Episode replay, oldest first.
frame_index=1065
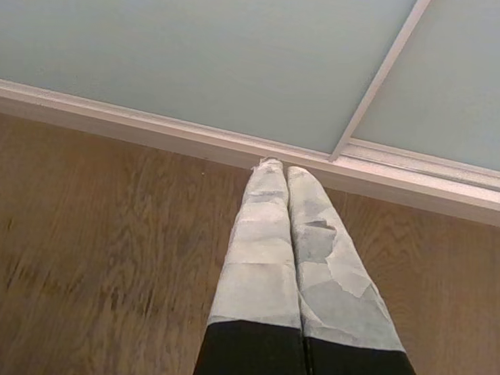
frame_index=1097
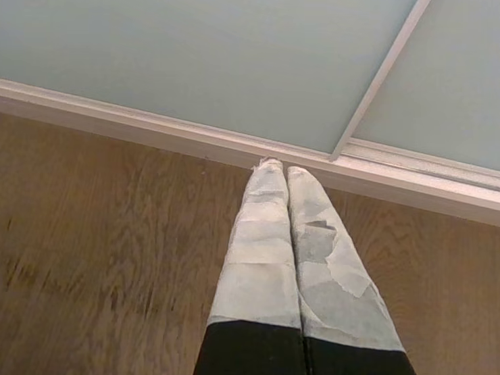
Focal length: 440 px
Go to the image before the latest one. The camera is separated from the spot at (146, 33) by 57.0 centimetres.
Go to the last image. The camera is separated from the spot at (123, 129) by 78.1 centimetres.
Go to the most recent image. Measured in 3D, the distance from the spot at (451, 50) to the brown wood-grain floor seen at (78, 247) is 61.6 centimetres.
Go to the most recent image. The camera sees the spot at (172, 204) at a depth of 77.0 centimetres.
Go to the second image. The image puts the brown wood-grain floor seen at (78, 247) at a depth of 72.1 centimetres.
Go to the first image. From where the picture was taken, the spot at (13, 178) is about 75.6 centimetres away.
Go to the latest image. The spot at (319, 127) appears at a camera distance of 68.1 centimetres.
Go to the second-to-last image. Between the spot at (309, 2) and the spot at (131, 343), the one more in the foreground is the spot at (309, 2).
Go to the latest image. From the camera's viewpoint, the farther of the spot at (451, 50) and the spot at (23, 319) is the spot at (23, 319).
